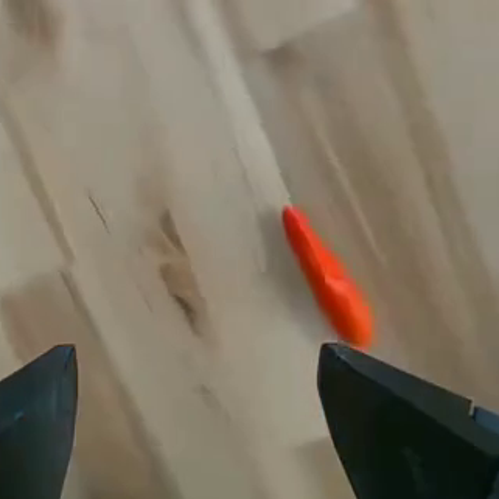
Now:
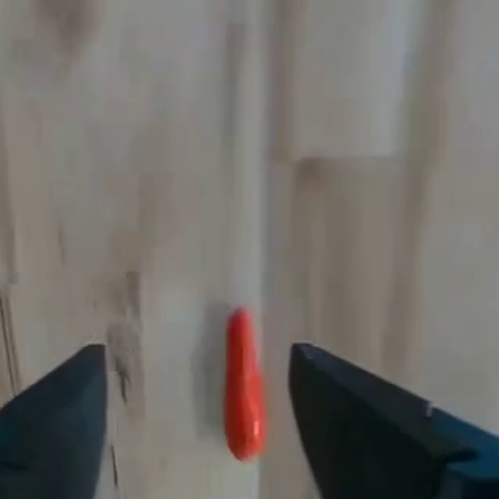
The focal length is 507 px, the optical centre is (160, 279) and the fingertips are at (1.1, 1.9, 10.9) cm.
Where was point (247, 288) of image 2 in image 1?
[272, 190]
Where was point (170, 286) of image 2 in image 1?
[200, 213]
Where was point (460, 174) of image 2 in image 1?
out of view
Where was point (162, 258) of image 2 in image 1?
[185, 193]
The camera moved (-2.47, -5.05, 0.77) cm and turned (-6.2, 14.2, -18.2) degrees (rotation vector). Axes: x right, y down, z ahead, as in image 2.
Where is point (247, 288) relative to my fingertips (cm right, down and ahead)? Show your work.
In image 1: (272, 190)
Lens distortion: small
Without the rotation = (272, 190) rotated by (6.2, -14.2, 18.2) degrees = (178, 156)
Shift in y = 156 − 288 = -132 px
Pixels from centre = 156 − 279 = -123 px
Depth = (focal length × move down − pixels from centre × move ahead) / shift = (507 × (-5.05) − (-123) × 0.77) / (-132) = (-2560.35 − (-94.71)) / (-132) = -2465.64 / (-132) = 18.7 cm
Right of the camera = (x − centre x) × depth / focal length = (247 − 160) × 18.7 / 507 = 3.2 cm
Down from the camera = (y − centre y) × depth / focal length = (288 − 279) × 18.7 / 507 = 0.3 cm
Offset = (right, down, depth) − fingertips = (3.2, 0.3, 18.7) − (1.1, 1.9, 10.9) = (2.1, -1.6, 7.8) cm
Between the fingers? no
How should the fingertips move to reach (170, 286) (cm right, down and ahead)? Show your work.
In image 1: (200, 213)
Lens distortion: small
Without the rotation = (200, 213) rotated by (6.2, -14.2, 18.2) degrees = (103, 152)
Shift in y = 152 − 286 = -134 px
Pixels from centre = 152 − 279 = -127 px
Depth = (focal length × move down − pixels from centre × move ahead) / shift = (507 × (-5.05) − (-127) × 0.77) / (-134) = (-2560.35 − (-97.79)) / (-134) = -2462.56 / (-134) = 18.4 cm
Right of the camera = (x − centre x) × depth / focal length = (170 − 160) × 18.4 / 507 = 0.4 cm
Down from the camera = (y − centre y) × depth / focal length = (286 − 279) × 18.4 / 507 = 0.3 cm
Offset = (right, down, depth) − fingertips = (0.4, 0.3, 18.4) − (1.1, 1.9, 10.9) = (-0.7, -1.6, 7.5) cm
Between the fingers? no
